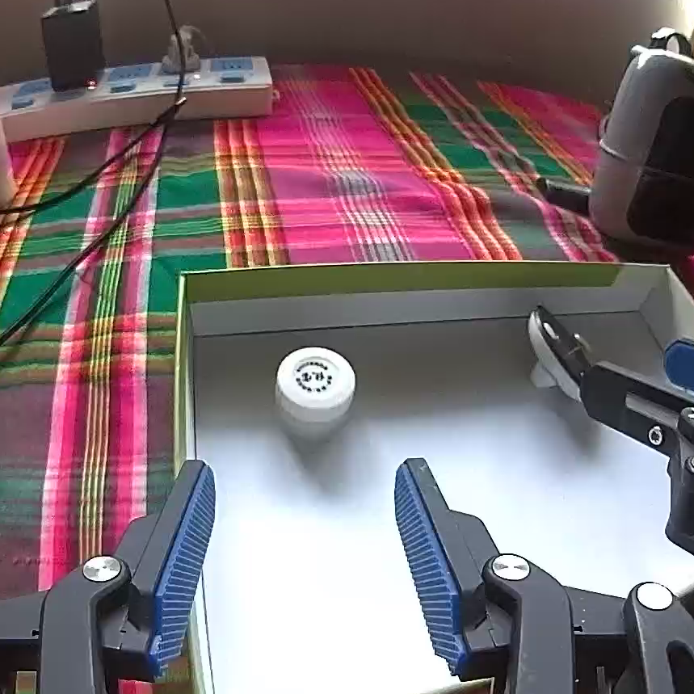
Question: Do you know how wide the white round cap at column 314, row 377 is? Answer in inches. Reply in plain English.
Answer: The width of the white round cap at column 314, row 377 is 1.0 inches.

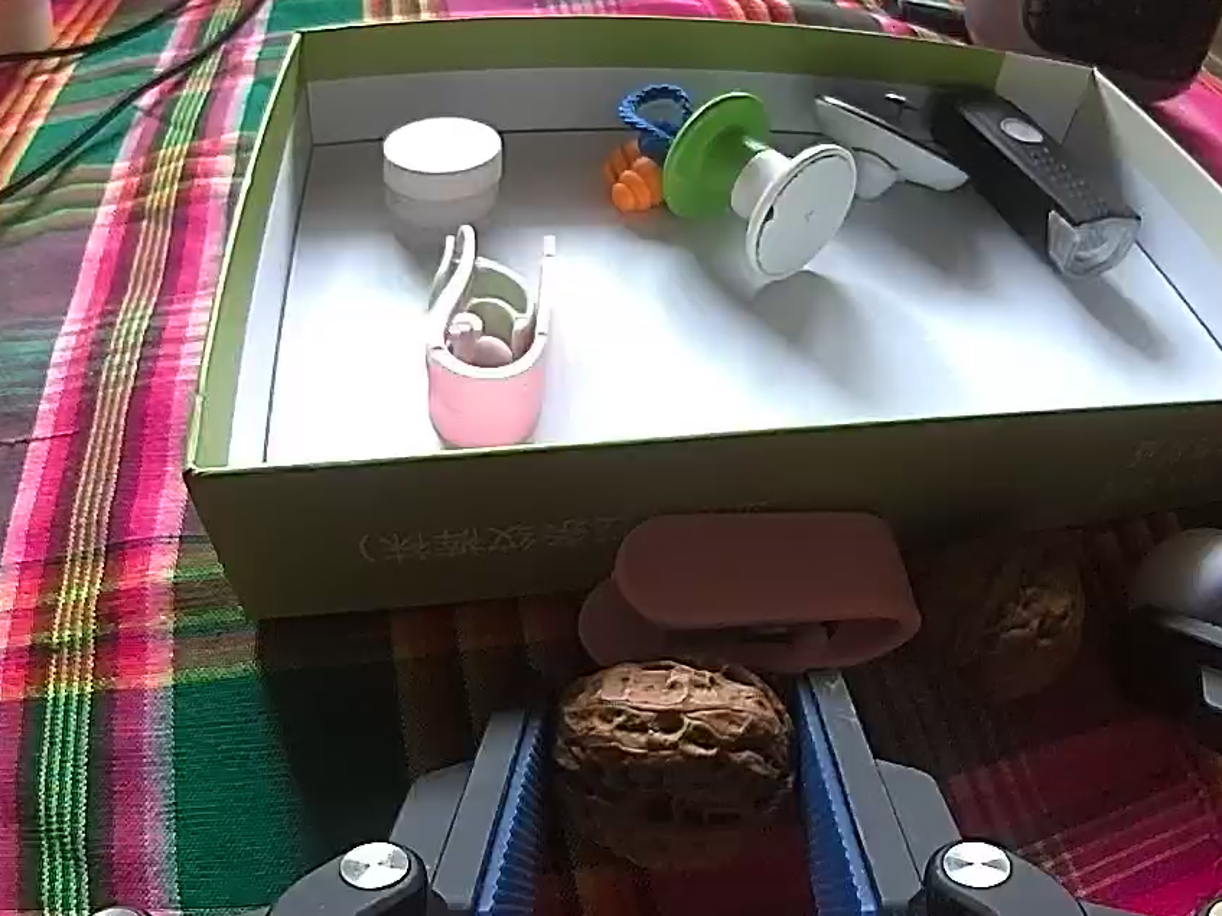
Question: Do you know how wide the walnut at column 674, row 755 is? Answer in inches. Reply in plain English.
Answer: The width of the walnut at column 674, row 755 is 1.1 inches.

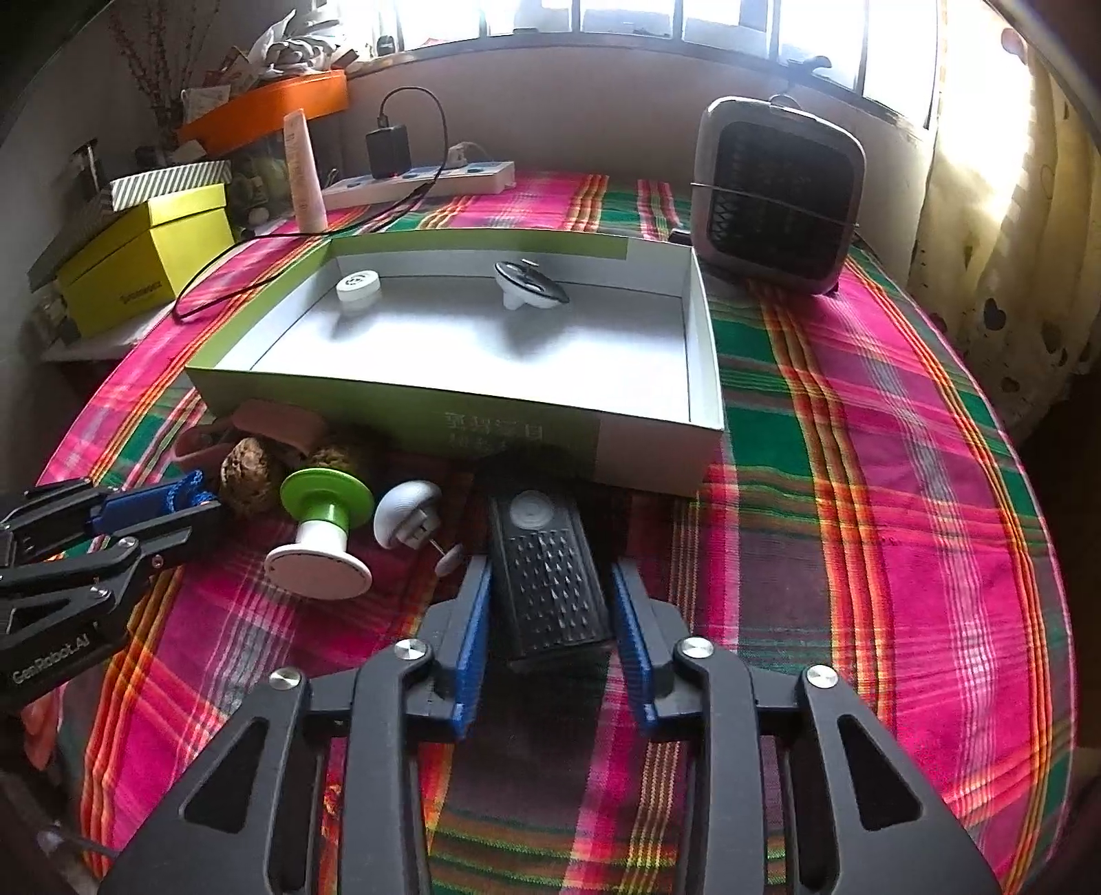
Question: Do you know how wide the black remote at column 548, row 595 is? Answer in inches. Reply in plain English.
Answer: The width of the black remote at column 548, row 595 is 1.0 inches.

